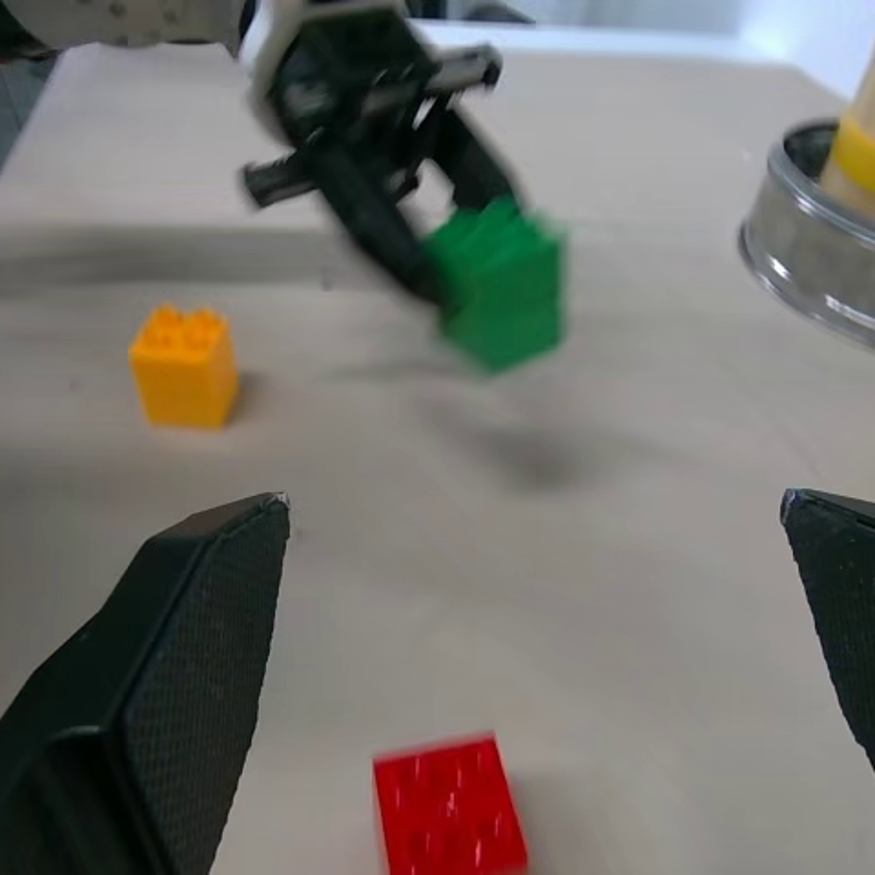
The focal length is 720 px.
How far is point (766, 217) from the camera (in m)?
0.43
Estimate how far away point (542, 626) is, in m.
0.23
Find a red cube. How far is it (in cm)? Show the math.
Position in the image: (447, 810)
Edges: (378, 821), (513, 802)
Size in pixels = sqrt((513 - 378)^2 + (821 - 802)^2) = 136 px
Real size: about 3.1 cm
Distance from the camera = focal length * real size / size in pixels = 720 * 3.1 / 136 = 16.4 cm
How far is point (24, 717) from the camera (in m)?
0.06
